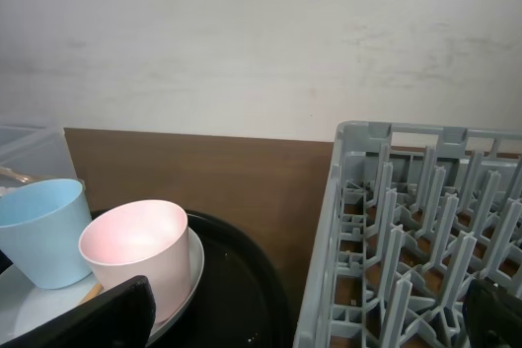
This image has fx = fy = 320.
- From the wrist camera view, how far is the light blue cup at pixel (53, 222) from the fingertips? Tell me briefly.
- Distance is 26.2 cm.
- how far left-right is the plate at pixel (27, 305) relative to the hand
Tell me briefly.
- Around 25.0 cm to the left.
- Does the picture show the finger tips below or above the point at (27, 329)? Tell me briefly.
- The finger tips appear above the point at (27, 329) in the picture.
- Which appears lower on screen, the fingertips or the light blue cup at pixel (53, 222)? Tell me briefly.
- In the image, the fingertips appear lower than the light blue cup at pixel (53, 222).
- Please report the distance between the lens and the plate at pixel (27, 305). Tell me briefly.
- Its depth is about 28.6 cm.
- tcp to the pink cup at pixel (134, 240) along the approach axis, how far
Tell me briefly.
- Close to 15.5 cm.
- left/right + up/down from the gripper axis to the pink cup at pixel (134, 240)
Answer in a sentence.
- The gripper should go 14.7 cm to the left and 9.3 cm down.
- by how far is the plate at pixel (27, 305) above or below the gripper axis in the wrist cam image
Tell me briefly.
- Around 15.3 cm down, I think.
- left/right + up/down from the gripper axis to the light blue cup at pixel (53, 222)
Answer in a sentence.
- It's 20.5 cm to the left and 7.0 cm down in the gripper's frame.
